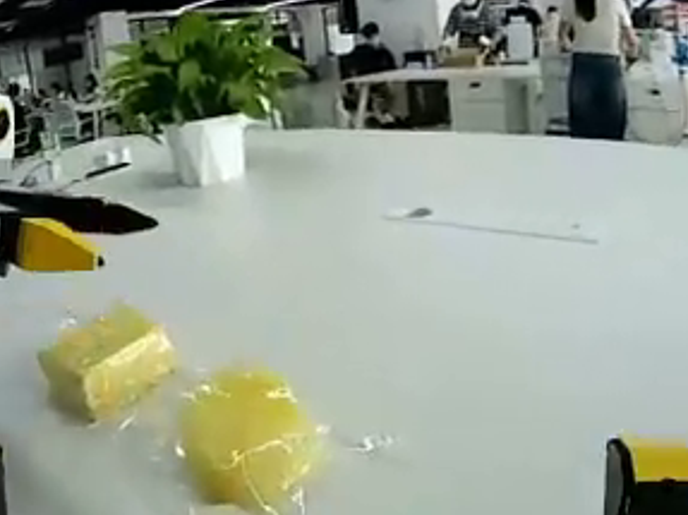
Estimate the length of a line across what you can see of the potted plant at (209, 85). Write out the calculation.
Actual size ≈ 29.4 cm
Edge pixels: (159, 136), (268, 27)
Size in the image = √((268 − 159)² + (136 − 27)²) = 154 px
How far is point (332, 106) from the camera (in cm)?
547.8
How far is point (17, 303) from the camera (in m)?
0.535
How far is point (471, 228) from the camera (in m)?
0.616
